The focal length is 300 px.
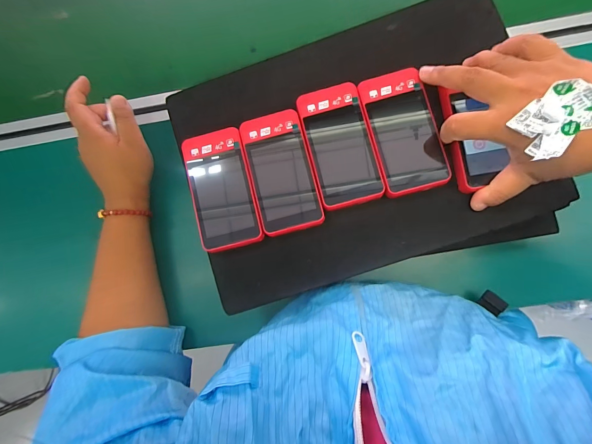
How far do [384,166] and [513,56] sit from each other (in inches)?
5.34

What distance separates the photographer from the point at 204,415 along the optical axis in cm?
19.4

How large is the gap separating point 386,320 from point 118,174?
0.319 metres

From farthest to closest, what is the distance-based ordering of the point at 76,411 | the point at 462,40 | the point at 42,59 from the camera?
the point at 42,59 > the point at 462,40 > the point at 76,411

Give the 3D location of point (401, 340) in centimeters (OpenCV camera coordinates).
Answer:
(8.4, 9.4, 23.6)

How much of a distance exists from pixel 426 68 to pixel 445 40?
65mm

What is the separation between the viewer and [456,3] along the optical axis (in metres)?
0.311

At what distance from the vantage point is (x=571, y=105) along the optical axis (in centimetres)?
20.8

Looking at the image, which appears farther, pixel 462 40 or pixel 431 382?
pixel 462 40

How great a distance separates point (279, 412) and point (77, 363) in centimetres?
19.4

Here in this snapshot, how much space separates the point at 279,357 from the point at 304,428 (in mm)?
48

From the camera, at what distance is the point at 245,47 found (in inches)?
16.30

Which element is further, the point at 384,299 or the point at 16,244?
the point at 16,244

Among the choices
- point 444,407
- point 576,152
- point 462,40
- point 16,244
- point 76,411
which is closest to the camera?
point 444,407

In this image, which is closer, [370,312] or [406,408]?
[406,408]

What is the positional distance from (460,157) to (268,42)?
0.301m

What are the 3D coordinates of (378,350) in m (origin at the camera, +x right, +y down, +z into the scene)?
(0.064, 0.100, 0.230)

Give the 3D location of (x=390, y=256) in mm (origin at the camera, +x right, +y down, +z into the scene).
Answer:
(92, 34, 290)

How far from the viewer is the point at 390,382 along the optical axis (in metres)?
0.208

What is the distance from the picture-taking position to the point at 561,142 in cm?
20.5

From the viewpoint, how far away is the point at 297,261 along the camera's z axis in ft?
0.974

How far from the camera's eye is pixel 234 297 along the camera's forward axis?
0.988 feet

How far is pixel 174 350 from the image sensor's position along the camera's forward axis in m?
0.340
